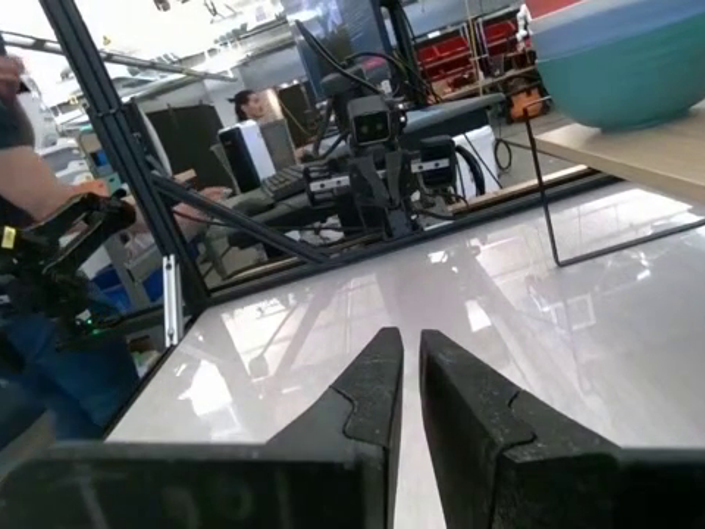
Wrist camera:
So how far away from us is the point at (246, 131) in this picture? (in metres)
1.903
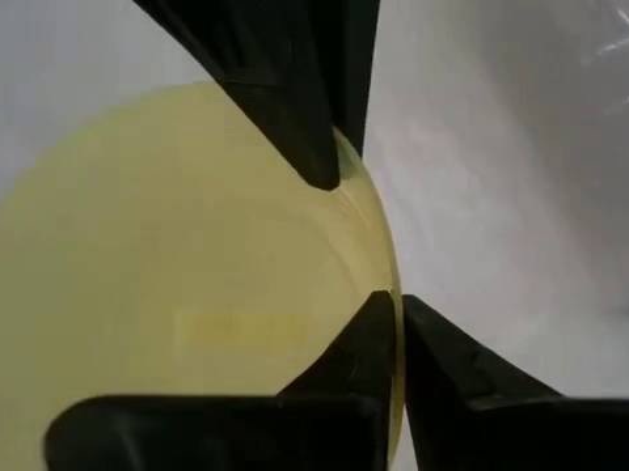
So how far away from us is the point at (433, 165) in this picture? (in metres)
0.328
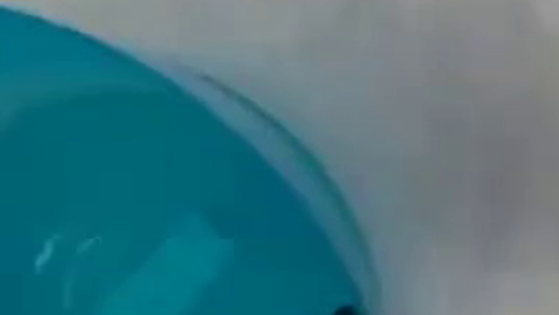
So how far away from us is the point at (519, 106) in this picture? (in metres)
0.125
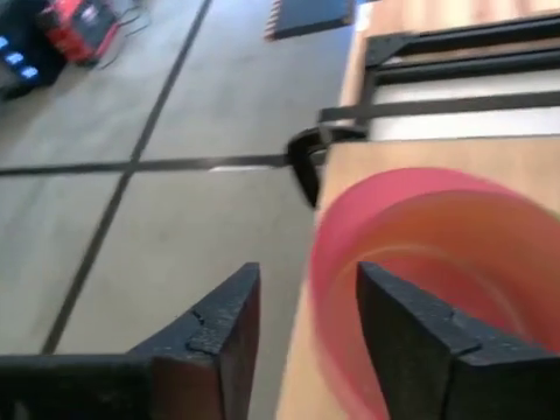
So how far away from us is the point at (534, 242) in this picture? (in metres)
0.164
